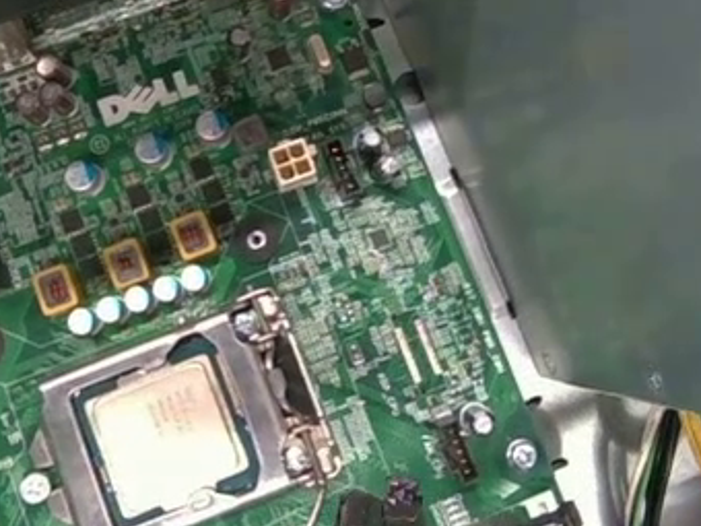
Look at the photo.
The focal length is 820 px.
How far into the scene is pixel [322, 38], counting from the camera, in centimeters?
22 cm
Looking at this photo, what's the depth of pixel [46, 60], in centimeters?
20 cm
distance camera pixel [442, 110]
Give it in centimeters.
22 cm
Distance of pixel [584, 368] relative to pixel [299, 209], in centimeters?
8 cm
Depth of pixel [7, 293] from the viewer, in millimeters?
210 mm
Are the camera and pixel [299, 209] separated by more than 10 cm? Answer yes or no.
yes
